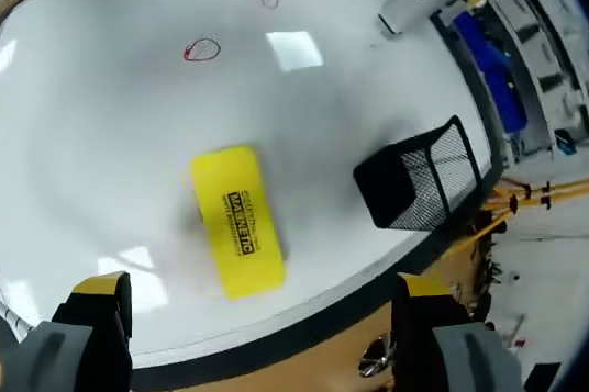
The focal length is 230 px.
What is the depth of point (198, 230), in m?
0.179
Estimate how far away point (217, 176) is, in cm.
16.2
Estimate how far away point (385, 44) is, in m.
0.270
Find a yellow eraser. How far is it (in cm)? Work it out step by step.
Pixel: (228, 182)
Endpoints: (206, 230), (269, 214)
Size in pixels = sqrt((269 - 206)^2 + (230 - 214)^2) = 65 px
Real size ≈ 4.6 cm
Distance from the camera = focal length * real size / size in pixels = 230 * 4.6 / 65 = 16.3 cm
